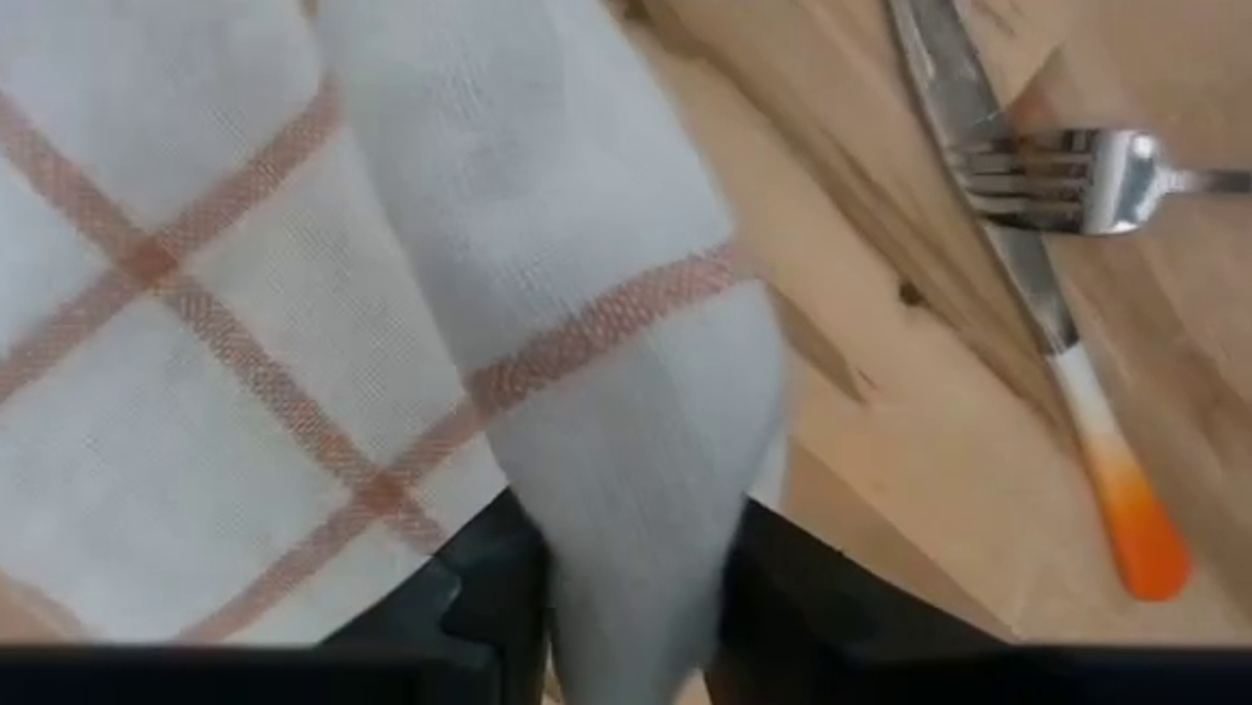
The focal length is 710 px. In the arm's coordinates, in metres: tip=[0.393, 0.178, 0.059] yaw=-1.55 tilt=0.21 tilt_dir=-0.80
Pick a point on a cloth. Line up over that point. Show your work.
Cloth: pixel (312, 284)
Going straight down, the gripper lands at: (623, 493)
Error right in the image ≈ -0.055 m
Error up in the image ≈ 0.027 m
Image right, in the arm's axes = (cos(yaw), sin(yaw)) = (cos(-1.55), sin(-1.55)) = (0.021, -1.000)
Image up, in the arm's axes = (-sin(yaw), cos(yaw)) = (1.000, 0.021)
Move = error right · image right + error up · image up = -0.055 · (0.021, -1.000) + 0.027 · (1.000, 0.021) = (0.026, 0.056) m
New position = tip + move = (0.393, 0.178) + (0.026, 0.056) = (0.419, 0.234) m
Length of the move = √(0.026² + 0.056²) = 0.062 m
Lined up before moving (within 0.02 m)? 0.062 ≥ 0.02, so no
